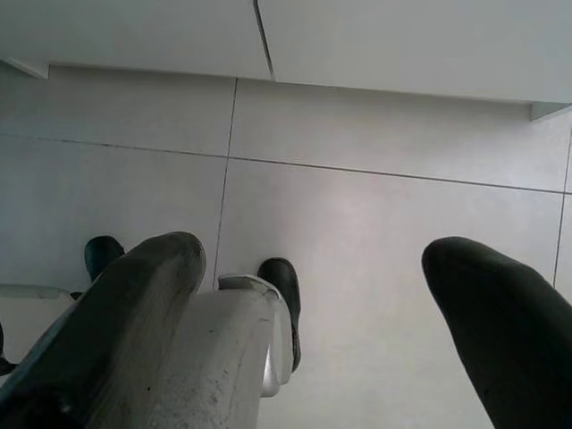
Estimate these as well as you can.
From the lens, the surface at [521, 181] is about 57 cm away.
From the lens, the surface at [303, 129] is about 59 cm away.
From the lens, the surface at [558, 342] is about 6 cm away.
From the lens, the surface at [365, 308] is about 57 cm away.
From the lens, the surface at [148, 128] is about 61 cm away.
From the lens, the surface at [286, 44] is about 39 cm away.
